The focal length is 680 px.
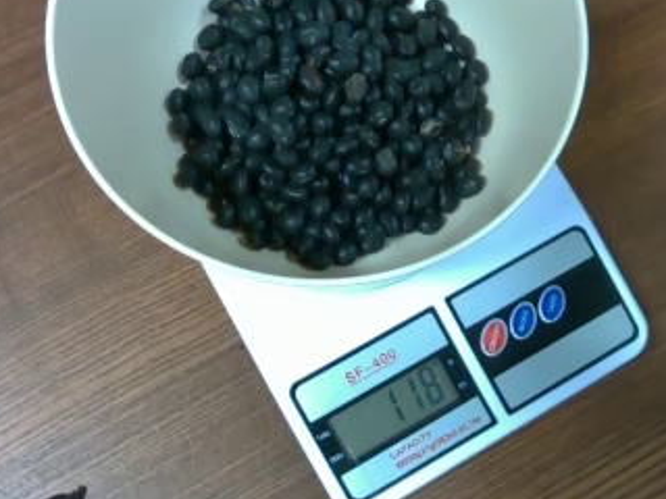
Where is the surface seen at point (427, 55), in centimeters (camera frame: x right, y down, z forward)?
(3.8, -7.7, 27.2)

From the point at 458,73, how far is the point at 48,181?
0.19 metres

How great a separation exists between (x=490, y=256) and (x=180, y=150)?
131 millimetres

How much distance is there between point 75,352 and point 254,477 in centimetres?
9.4

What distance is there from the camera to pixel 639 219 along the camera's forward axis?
30.3 cm

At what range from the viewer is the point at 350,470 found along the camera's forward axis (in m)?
0.27

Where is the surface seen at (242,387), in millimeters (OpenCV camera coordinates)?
(-38, 60, 296)

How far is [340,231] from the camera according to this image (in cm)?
25.6

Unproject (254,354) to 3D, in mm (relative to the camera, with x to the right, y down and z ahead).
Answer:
(-30, 42, 276)

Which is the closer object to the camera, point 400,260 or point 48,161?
point 400,260

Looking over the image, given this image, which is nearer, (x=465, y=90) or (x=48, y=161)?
(x=465, y=90)

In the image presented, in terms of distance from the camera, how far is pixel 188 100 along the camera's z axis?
0.28 metres

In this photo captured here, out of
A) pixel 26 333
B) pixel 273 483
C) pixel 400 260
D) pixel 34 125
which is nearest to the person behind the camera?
pixel 400 260

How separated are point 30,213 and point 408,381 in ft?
0.60

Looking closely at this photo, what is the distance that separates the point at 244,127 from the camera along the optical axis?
0.26 metres

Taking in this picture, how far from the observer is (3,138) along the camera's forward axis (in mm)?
328

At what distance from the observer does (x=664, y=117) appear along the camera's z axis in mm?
313

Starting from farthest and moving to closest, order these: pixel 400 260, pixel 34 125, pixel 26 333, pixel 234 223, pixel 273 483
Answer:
pixel 34 125 > pixel 26 333 > pixel 273 483 > pixel 234 223 > pixel 400 260

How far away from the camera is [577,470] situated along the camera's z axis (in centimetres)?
27.9

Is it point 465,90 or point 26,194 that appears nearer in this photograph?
point 465,90

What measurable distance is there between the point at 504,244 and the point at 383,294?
5.5 cm

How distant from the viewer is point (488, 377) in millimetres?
273

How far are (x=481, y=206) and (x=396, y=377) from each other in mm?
79
